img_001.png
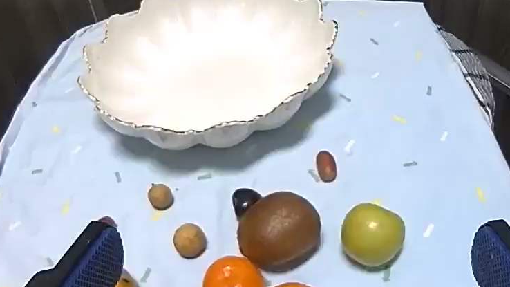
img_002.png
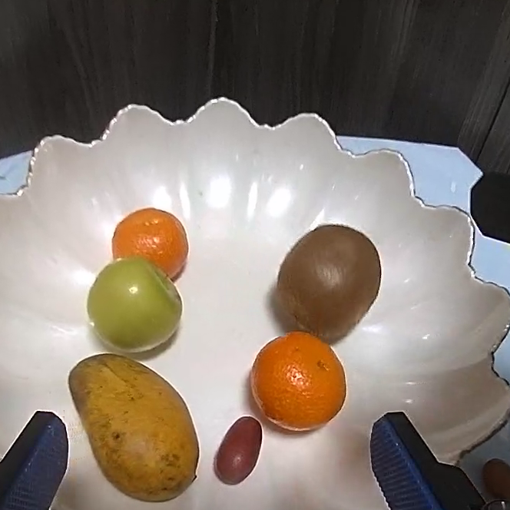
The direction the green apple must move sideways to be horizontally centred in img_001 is left.
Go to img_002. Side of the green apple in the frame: left.
